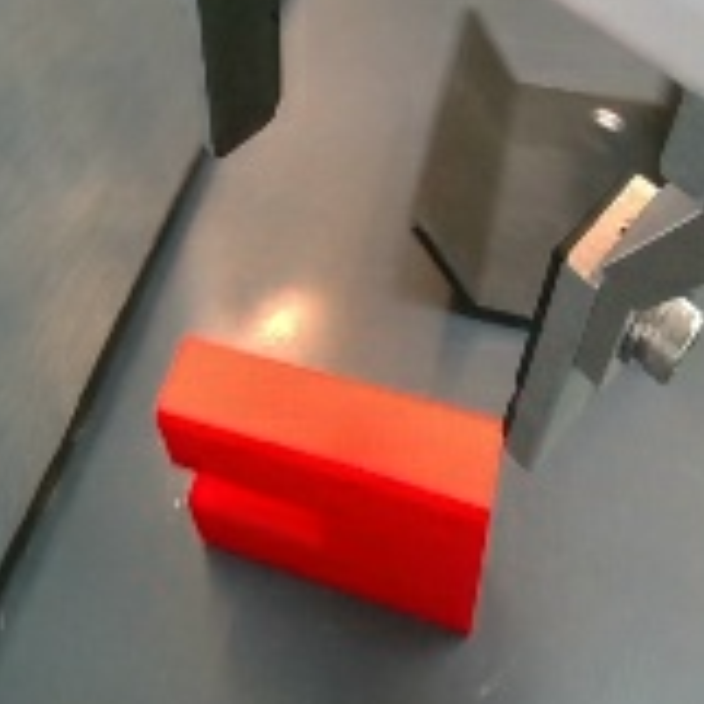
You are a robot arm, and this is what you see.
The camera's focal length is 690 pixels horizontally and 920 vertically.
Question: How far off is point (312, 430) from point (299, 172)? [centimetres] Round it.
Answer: distance from point (299, 172) to point (312, 430) is roughly 17 centimetres

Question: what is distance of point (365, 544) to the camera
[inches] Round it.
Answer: Along the camera's viewing axis, point (365, 544) is 8 inches out.

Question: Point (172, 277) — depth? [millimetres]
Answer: Measured from the camera, point (172, 277) is 318 millimetres away.

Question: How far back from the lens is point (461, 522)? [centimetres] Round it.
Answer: From the viewpoint of this photo, point (461, 522) is 19 centimetres away.

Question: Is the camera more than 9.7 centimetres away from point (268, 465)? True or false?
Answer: True.

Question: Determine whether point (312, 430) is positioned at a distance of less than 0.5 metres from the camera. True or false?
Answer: True.

